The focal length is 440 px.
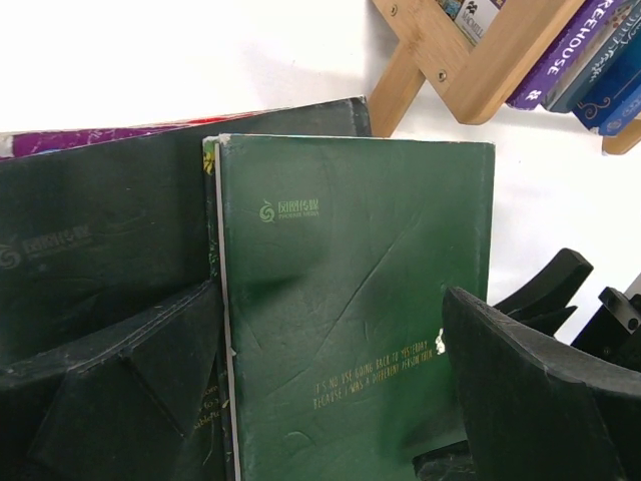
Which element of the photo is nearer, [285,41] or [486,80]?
[486,80]

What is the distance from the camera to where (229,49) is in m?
0.276

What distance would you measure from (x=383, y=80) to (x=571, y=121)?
0.901 ft

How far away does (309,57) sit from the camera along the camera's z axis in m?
0.302

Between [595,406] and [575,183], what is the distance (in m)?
0.500

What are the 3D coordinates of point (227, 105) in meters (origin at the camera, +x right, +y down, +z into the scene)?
(-0.059, -0.086, 0.281)

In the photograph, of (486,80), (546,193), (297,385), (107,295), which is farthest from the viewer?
(546,193)

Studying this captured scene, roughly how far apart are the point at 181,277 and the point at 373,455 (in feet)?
0.391

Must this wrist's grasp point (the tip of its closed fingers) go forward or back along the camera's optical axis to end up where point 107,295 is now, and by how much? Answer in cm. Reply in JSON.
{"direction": "back", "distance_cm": 1.8}

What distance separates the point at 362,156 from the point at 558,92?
0.163m

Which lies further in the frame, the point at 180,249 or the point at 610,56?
the point at 610,56

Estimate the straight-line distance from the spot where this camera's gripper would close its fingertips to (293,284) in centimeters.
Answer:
1.5

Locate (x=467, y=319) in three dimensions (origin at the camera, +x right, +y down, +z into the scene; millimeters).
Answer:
(40, 21, 115)

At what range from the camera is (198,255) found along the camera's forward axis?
145mm

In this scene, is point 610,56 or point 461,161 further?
point 610,56

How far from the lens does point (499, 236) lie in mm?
428

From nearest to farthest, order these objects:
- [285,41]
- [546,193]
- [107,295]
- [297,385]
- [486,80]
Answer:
[107,295] < [297,385] < [486,80] < [285,41] < [546,193]

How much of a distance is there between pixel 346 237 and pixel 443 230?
0.054 meters

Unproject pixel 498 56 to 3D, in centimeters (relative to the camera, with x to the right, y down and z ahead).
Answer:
(9.1, -9.4, 21.7)

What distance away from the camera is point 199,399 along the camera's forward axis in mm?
130

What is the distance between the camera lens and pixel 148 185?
134mm

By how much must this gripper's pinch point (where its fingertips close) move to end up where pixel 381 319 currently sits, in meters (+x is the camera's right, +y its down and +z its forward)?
(0.022, 0.015, 0.033)

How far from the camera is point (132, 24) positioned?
0.249 meters

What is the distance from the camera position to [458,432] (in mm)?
224

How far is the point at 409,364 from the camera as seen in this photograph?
196 mm

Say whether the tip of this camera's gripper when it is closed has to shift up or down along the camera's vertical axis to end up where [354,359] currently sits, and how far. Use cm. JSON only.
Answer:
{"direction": "down", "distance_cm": 3.1}

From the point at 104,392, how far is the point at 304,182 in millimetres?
93
